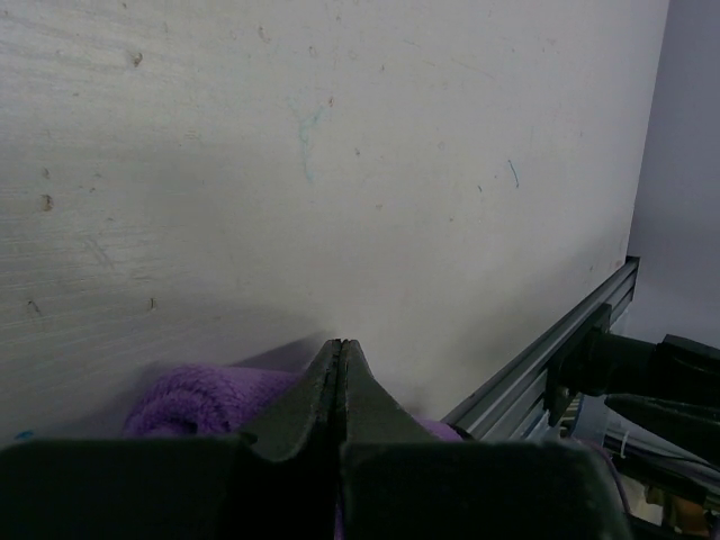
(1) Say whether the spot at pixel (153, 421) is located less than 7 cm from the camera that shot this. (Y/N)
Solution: N.
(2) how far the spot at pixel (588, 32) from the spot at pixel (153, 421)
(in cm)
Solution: 37.3 cm.
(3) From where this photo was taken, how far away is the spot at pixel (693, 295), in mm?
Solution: 628 mm.
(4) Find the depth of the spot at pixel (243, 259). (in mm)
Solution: 126 mm.
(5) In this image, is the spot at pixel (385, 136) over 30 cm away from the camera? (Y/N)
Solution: N.
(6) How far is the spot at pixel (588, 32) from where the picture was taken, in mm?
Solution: 321 mm.
